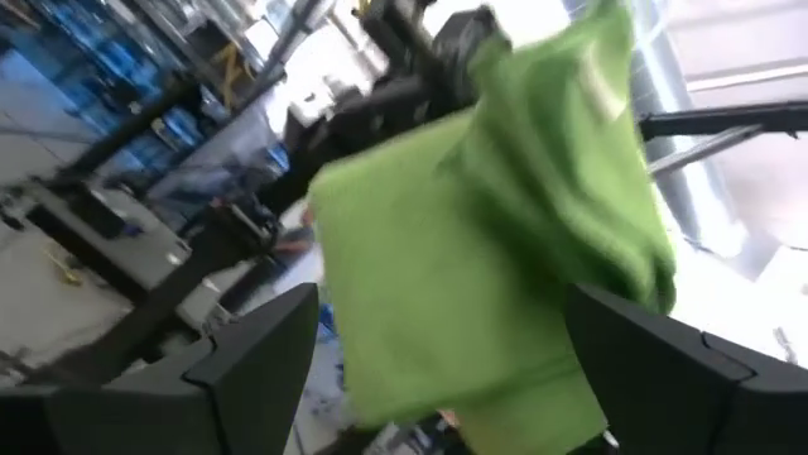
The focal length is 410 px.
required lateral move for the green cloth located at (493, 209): right
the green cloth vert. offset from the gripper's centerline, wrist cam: up: 12 millimeters
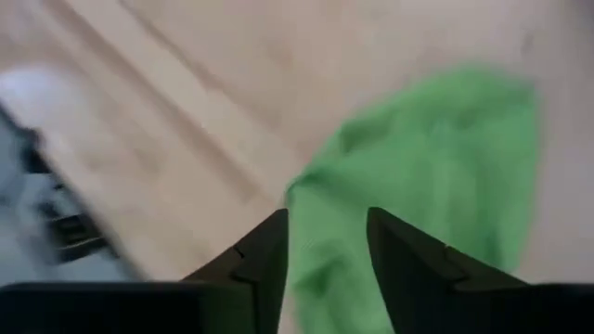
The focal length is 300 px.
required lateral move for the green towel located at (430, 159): right
